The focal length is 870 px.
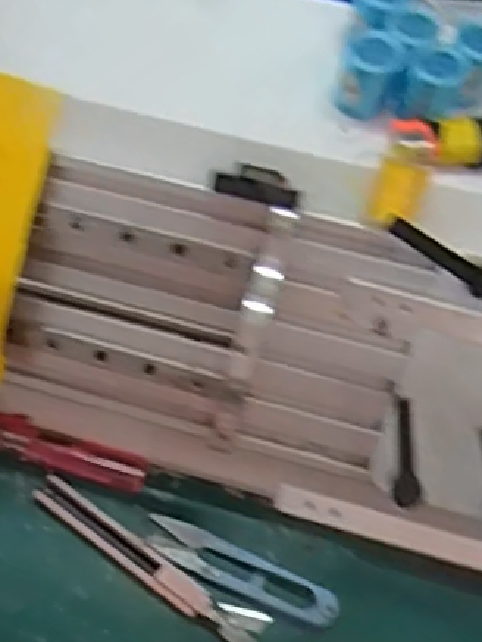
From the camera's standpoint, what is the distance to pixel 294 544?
45.1cm

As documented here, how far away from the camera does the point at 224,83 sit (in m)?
0.484

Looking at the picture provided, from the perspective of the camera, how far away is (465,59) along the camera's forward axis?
1.388ft

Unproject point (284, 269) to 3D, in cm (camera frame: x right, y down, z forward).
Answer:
(1.8, -2.2, 39.4)

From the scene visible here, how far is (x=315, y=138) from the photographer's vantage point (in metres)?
0.431

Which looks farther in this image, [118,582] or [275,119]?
[275,119]

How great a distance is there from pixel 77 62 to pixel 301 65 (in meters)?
0.119

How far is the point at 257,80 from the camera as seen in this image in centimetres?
48.4

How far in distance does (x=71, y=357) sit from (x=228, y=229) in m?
0.098

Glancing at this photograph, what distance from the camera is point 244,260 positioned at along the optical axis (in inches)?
15.80

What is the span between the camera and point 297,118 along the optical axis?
0.484m

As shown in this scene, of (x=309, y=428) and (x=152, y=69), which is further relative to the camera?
(x=152, y=69)

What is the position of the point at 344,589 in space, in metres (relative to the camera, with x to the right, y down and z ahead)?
(0.052, 0.138, 0.444)

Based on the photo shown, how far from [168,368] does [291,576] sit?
12.4 centimetres

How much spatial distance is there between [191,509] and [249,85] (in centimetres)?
22.8

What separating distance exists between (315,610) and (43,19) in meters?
0.332

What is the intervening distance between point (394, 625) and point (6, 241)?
26.7 cm

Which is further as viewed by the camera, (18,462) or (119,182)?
(18,462)

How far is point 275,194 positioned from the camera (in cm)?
40.0

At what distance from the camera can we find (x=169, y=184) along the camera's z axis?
40.3cm

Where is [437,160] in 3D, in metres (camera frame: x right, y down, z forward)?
(0.086, -0.070, 0.413)
